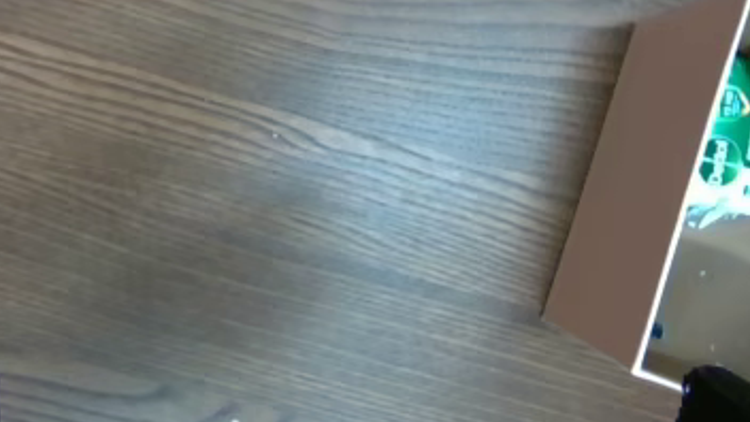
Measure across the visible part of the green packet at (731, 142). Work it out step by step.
Physical size: about 9.0 cm
Edge pixels: (721, 217), (743, 57)
Apparent size = sqrt((743 - 721)^2 + (217 - 57)^2) = 162 px
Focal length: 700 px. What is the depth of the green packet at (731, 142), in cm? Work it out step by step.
Depth = focal length * physical size / apparent size = 700 * 9.0 / 162 = 38.9 cm
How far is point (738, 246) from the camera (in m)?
0.413
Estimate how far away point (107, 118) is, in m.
0.379
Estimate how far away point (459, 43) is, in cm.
40.0
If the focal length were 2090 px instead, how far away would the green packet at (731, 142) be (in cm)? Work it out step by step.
Depth = focal length * physical size / apparent size = 2090 * 9.0 / 162 = 116.1 cm
